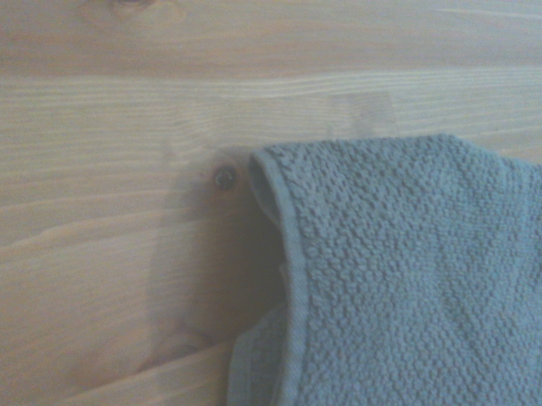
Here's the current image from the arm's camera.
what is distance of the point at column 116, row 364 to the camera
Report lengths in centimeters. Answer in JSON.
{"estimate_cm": 17.3}
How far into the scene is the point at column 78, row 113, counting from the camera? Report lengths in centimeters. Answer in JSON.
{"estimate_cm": 18.1}
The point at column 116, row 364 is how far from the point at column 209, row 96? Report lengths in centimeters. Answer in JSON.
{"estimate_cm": 10.8}
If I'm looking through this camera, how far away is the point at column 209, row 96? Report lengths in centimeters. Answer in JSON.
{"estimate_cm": 21.0}
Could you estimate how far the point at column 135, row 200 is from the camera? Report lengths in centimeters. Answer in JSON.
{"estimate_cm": 18.6}
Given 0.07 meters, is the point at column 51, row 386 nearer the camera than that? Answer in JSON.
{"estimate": false}
